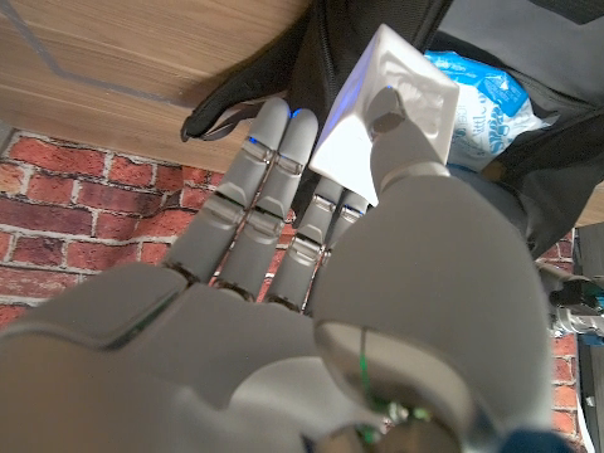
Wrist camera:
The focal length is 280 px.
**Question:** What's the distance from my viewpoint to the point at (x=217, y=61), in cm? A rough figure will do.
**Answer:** roughly 40 cm

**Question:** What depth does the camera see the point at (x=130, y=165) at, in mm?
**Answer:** roughly 723 mm

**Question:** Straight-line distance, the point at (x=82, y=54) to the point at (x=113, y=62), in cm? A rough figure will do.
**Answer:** roughly 4 cm

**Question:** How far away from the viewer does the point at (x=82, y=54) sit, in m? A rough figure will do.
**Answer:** roughly 0.42 m

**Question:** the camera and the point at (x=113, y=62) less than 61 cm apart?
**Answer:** yes

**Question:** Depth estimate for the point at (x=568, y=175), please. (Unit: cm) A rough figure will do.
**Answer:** roughly 30 cm

